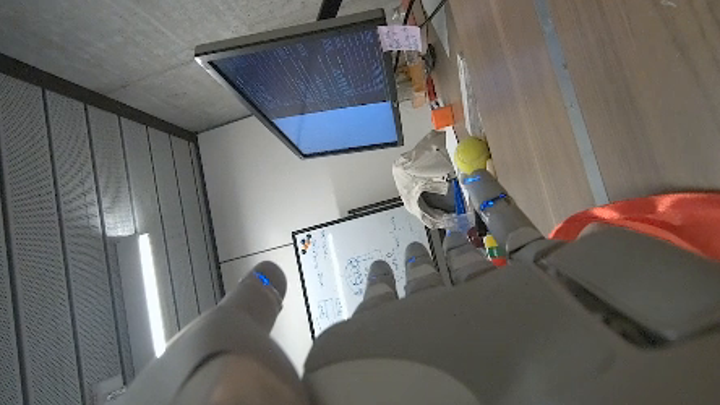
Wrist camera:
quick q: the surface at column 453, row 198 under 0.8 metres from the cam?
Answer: No.
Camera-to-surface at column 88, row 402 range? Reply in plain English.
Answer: 1.38 metres, roughly.
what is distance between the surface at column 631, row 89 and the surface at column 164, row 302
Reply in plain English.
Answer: Around 2.12 metres, point to point.
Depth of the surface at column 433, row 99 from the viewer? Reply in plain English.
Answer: I'd estimate 1.68 metres.
